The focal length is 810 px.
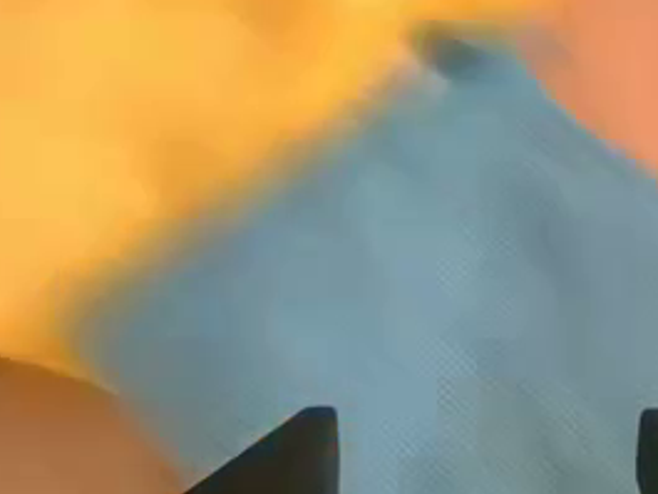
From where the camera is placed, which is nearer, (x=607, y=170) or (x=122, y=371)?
(x=122, y=371)

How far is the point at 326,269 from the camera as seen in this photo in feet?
0.679

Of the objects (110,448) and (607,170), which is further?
(607,170)

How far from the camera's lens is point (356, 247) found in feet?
0.687

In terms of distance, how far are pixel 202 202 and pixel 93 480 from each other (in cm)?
7.4

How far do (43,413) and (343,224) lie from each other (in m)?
0.085

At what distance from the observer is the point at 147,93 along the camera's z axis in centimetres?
23.3

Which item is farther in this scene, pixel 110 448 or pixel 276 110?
pixel 276 110

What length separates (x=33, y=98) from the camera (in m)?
0.233

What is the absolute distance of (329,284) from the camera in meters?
0.206

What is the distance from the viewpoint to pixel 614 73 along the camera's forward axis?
0.790ft

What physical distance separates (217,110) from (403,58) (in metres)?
0.056

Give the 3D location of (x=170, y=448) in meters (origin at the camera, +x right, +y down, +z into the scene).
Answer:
(-0.036, 0.047, 0.189)

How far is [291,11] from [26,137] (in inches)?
3.19

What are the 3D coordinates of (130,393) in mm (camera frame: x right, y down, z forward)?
(-46, 35, 194)

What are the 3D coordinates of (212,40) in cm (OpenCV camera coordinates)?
(-3.2, -5.8, 24.1)

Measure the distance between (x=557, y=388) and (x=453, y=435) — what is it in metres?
0.029

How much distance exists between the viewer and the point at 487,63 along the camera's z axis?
241mm

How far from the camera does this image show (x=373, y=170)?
0.221 metres

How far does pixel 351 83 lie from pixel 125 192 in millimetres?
69

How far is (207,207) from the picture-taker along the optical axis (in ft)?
0.709
